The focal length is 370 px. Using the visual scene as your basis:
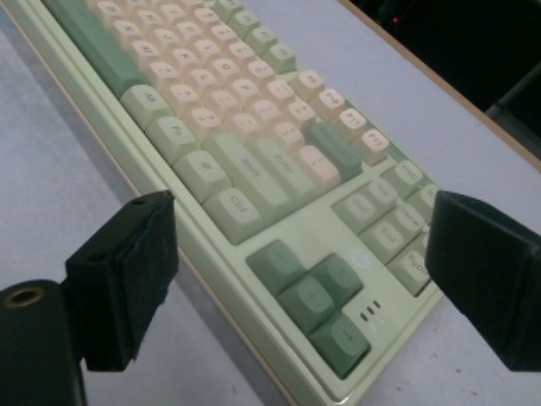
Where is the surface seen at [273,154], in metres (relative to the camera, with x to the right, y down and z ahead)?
(0.001, -0.024, 0.183)

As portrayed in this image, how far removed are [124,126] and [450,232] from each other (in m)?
0.143

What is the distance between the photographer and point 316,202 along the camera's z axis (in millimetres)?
182

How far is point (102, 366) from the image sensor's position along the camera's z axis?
68mm

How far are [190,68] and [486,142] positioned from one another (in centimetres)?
31.5

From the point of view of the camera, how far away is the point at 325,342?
0.135m

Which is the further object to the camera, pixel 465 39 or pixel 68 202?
pixel 465 39

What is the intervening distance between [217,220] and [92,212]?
5.5cm

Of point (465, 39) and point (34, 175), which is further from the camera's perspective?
point (465, 39)

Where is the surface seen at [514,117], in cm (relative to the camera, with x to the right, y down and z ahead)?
(97.9, -34.2, 145.4)

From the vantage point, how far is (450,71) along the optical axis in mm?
1630

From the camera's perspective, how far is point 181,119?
0.593 feet

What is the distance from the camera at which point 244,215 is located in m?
0.153

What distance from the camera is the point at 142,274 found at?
0.245ft

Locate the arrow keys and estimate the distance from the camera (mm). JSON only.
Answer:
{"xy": [313, 296], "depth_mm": 141}

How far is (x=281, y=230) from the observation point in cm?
16.4

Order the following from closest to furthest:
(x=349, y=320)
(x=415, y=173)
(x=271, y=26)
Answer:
1. (x=349, y=320)
2. (x=415, y=173)
3. (x=271, y=26)

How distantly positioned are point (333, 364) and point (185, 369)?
2.15 inches
